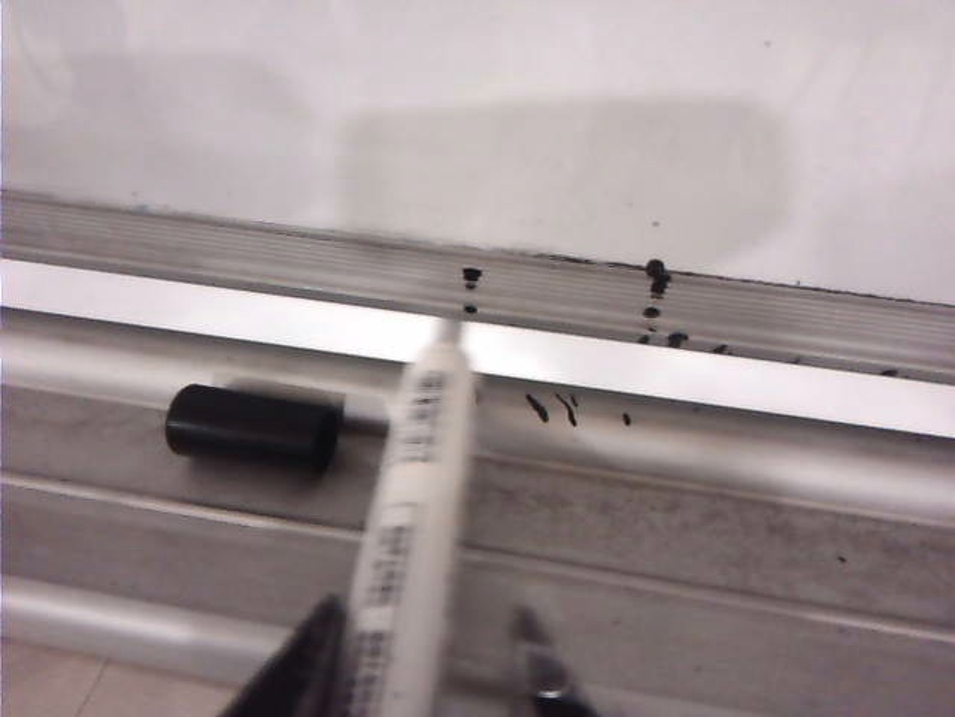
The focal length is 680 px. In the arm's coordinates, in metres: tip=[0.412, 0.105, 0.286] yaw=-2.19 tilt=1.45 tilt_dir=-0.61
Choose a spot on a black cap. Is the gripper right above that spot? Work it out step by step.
Black cap: pixel (251, 429)
Where the gripper would land: (437, 687)
Offset right in the picture ≈ -0.044 m
Offset up in the picture ≈ 0.051 m
Picture right, in the arm's axes = (cos(yaw), sin(yaw)) = (cos(-2.19), sin(-2.19)) = (-0.580, -0.814)
Picture up, in the arm's axes = (-sin(yaw), cos(yaw)) = (0.814, -0.580)
Move = offset right × picture right + offset up × picture up = -0.044 × (-0.580, -0.814) + 0.051 × (0.814, -0.580) = (0.067, 0.006) m
Target = tip + move = (0.412, 0.105) + (0.067, 0.006) = (0.479, 0.111) m
Distance to move = √(0.067² + 0.006²) = 0.067 m
Lined up (within 0.02 m)? 0.067 ≥ 0.02, so no
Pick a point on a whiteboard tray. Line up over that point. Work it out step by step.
Whiteboard tray: pixel (716, 493)
Where the gripper would land: (437, 687)
Offset right in the picture ≈ 0.055 m
Offset up in the picture ≈ 0.044 m
Picture right, in the arm's axes = (cos(yaw), sin(yaw)) = (cos(-2.19), sin(-2.19)) = (-0.580, -0.814)
Picture up, in the arm's axes = (-sin(yaw), cos(yaw)) = (0.814, -0.580)
Move = offset right × picture right + offset up × picture up = 0.055 × (-0.580, -0.814) + 0.044 × (0.814, -0.580) = (0.004, -0.070) m
Target = tip + move = (0.412, 0.105) + (0.004, -0.070) = (0.416, 0.035) m
Distance to move = √(0.004² + (-0.070)²) = 0.070 m
Lined up to begin with (within 0.02 m)? 0.070 ≥ 0.02, so no
